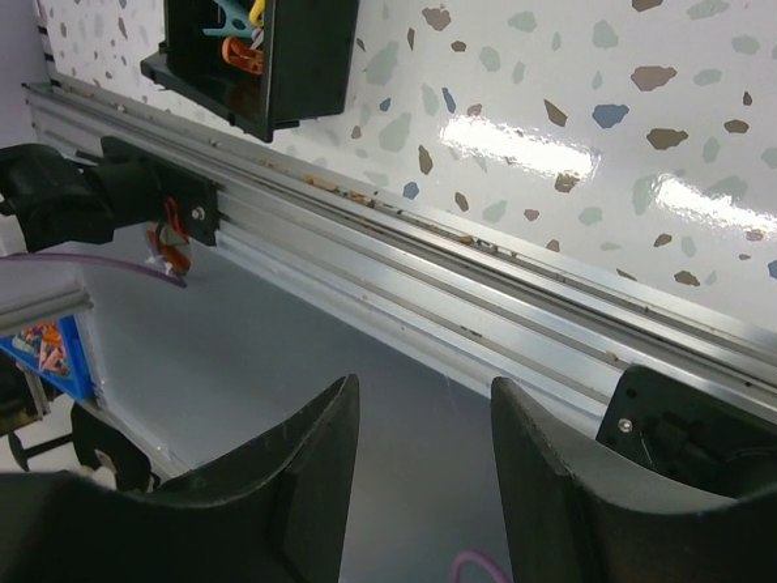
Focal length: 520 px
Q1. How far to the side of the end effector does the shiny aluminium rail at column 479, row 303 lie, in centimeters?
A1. Right 3.8 centimeters

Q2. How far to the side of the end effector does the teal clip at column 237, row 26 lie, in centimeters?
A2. Left 14.5 centimeters

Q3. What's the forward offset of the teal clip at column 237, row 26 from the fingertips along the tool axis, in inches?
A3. 13.3 inches

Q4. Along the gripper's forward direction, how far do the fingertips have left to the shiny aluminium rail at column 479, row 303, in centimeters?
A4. 16.5 centimeters

